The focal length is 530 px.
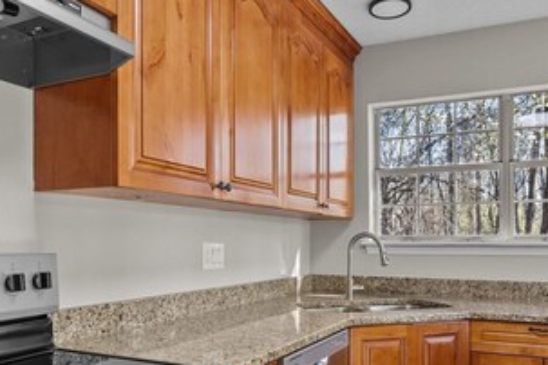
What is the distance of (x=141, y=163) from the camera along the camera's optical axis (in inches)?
59.6

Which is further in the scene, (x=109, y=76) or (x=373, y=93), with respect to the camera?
(x=373, y=93)

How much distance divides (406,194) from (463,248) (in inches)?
19.9

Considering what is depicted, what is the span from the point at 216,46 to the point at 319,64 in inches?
39.2

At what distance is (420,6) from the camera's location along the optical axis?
8.90ft

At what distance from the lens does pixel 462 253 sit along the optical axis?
2.84 meters

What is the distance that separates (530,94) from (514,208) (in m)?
0.62

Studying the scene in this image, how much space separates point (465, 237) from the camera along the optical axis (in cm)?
292

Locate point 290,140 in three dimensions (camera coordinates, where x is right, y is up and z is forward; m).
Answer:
(0.08, 0.18, 2.39)

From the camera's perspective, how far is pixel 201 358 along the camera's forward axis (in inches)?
53.0

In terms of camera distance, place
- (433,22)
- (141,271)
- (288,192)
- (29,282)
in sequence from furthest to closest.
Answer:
1. (433,22)
2. (288,192)
3. (141,271)
4. (29,282)

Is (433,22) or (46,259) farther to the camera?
(433,22)

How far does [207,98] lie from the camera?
1.82 metres

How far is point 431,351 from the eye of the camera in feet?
7.10

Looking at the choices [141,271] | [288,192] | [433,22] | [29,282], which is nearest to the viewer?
[29,282]

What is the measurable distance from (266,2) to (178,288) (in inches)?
47.5

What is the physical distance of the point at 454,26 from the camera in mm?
2956

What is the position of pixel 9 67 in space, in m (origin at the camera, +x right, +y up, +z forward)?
(-0.70, 0.30, 1.52)

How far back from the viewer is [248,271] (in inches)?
103

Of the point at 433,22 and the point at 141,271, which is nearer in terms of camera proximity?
the point at 141,271

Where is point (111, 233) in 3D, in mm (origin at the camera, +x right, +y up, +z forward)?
(-550, -184, 1840)

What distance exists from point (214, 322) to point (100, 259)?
483 millimetres

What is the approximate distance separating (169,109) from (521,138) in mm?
2093
